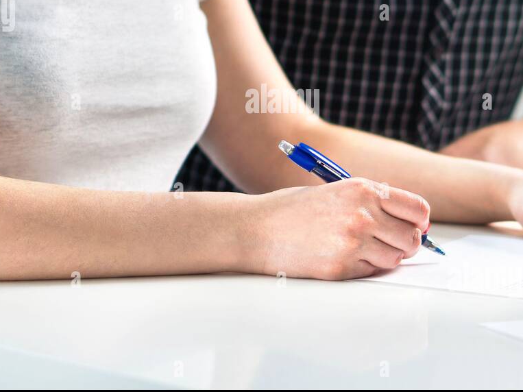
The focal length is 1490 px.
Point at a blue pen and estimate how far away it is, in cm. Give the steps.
Pixel: (330, 173)
Edge pixels: (280, 141), (445, 253)
Size in pixels = √((445 - 280)² + (253 - 141)²) = 199 px
Actual size ≈ 12.3 cm
Distance = focal length · actual size / size in pixels = 1490 · 12.3 / 199 = 92.1 cm
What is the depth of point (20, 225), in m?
0.837
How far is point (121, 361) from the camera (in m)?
0.723
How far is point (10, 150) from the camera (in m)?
0.952
